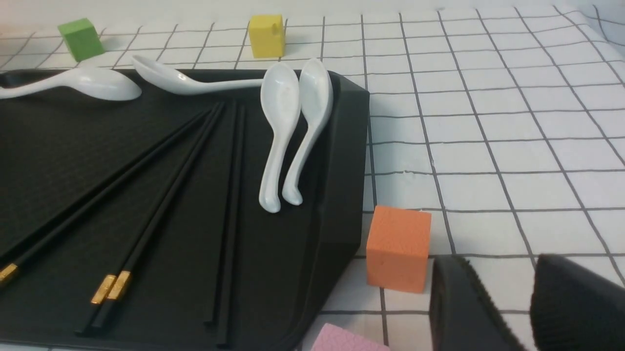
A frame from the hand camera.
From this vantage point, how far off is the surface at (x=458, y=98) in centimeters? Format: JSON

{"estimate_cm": 47}

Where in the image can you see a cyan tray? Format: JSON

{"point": null}

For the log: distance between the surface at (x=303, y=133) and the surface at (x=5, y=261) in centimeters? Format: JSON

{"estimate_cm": 26}

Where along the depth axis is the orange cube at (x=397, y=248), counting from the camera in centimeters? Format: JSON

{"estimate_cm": 27}

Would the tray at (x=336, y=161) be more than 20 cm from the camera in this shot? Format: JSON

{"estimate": true}

